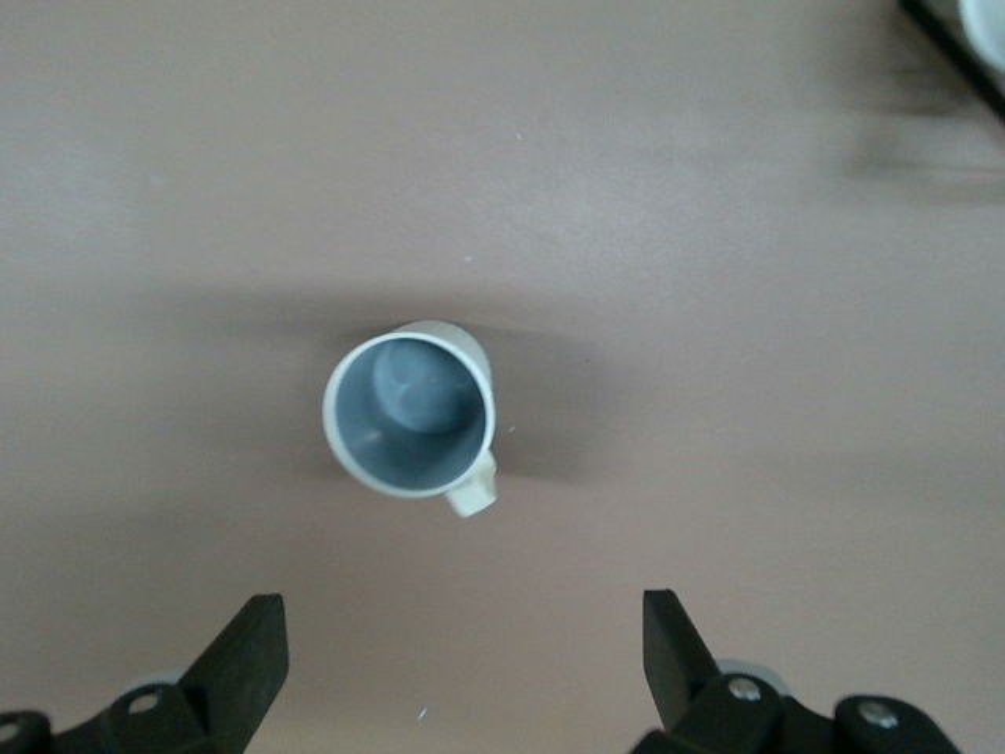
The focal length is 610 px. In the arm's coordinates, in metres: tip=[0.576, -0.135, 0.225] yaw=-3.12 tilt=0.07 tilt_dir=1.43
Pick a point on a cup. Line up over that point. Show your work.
Cup: pixel (410, 404)
Spot straight below the gripper: (485, 441)
Gap right in the image ≈ -0.049 m
Gap up in the image ≈ 0.004 m
Image right, in the arm's axes = (cos(yaw), sin(yaw)) = (cos(-3.12), sin(-3.12)) = (-1.000, -0.022)
Image up, in the arm's axes = (-sin(yaw), cos(yaw)) = (0.022, -1.000)
Move = gap right · image right + gap up · image up = -0.049 · (-1.000, -0.022) + 0.004 · (0.022, -1.000) = (0.049, -0.003) m
Target = tip + move = (0.576, -0.135) + (0.049, -0.003) = (0.625, -0.138) m
Distance to move = √(0.049² + (-0.003)²) = 0.049 m
Lined up before the move (within 0.02 m)? 0.049 ≥ 0.02, so no
